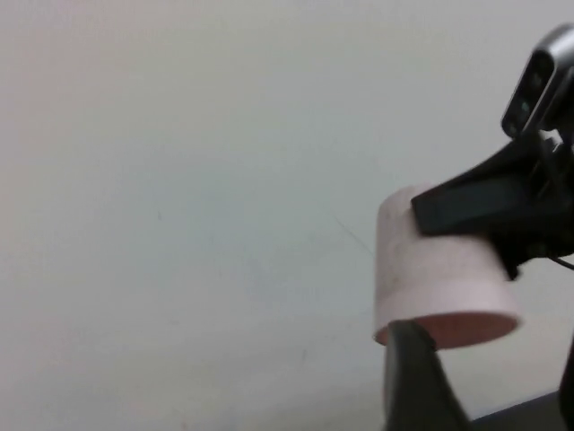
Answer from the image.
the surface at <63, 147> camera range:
550 millimeters
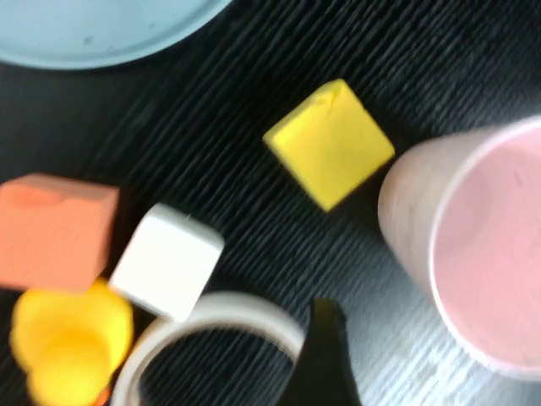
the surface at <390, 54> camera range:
237 millimeters
